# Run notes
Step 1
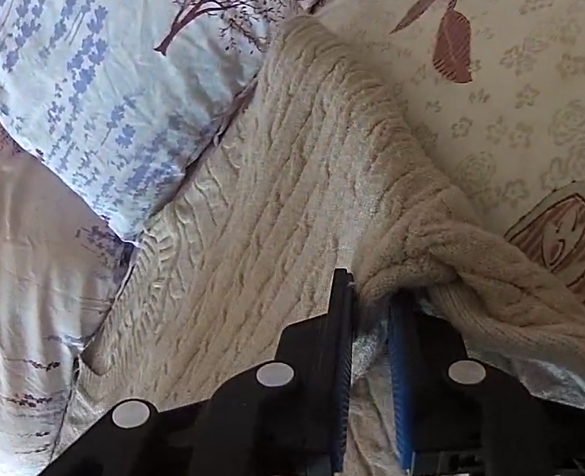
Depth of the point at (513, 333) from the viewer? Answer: 89 mm.
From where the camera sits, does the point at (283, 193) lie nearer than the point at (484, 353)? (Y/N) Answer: N.
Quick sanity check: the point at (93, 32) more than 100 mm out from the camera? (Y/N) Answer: Y.
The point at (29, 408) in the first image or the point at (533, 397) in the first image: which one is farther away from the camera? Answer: The point at (29, 408) in the first image.
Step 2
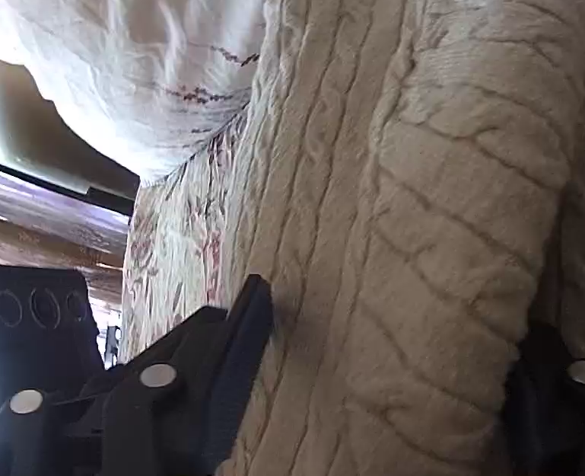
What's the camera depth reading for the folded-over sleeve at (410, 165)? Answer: 102 mm.
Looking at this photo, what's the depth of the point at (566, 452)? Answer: 63 mm.
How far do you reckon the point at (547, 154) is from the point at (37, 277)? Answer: 247 mm.
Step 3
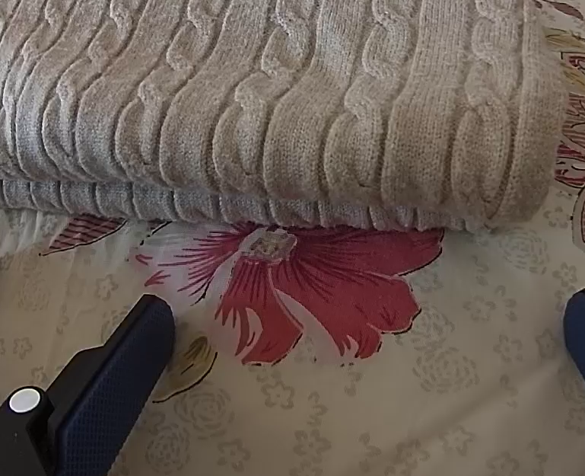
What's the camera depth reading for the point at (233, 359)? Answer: 113 mm.
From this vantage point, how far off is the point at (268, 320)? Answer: 118 mm.
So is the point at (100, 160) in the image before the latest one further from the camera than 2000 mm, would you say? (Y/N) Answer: N.
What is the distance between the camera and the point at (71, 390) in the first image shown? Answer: 437 mm.
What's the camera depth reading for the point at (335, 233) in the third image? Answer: 129 mm.
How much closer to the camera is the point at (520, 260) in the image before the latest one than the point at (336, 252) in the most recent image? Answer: 42 mm.
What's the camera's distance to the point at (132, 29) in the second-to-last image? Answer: 253 mm.
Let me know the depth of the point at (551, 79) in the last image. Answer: 87 mm.
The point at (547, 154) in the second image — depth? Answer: 83 mm.
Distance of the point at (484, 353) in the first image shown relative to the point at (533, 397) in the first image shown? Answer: 32 mm.
